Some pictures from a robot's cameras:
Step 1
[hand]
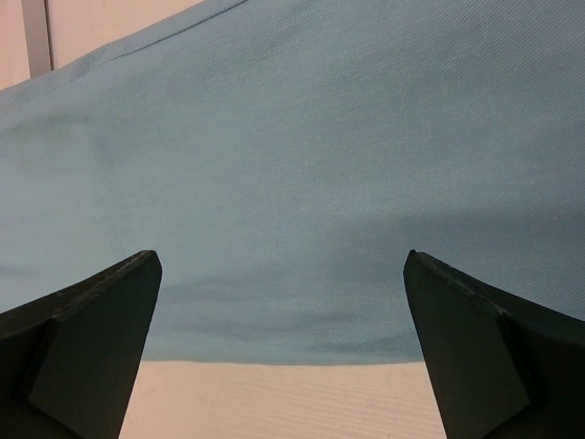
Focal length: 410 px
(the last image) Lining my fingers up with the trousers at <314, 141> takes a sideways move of 2 cm right.
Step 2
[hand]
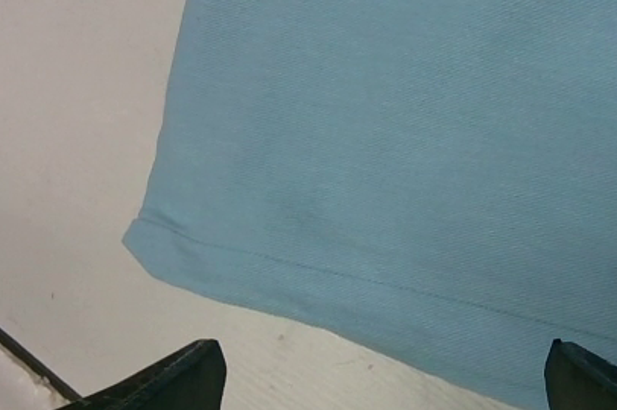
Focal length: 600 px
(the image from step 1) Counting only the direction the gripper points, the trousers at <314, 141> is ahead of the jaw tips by 11 cm.
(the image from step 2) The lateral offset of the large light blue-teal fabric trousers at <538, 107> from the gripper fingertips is 6 cm right.
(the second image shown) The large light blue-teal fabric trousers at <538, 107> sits 25 cm from the camera.
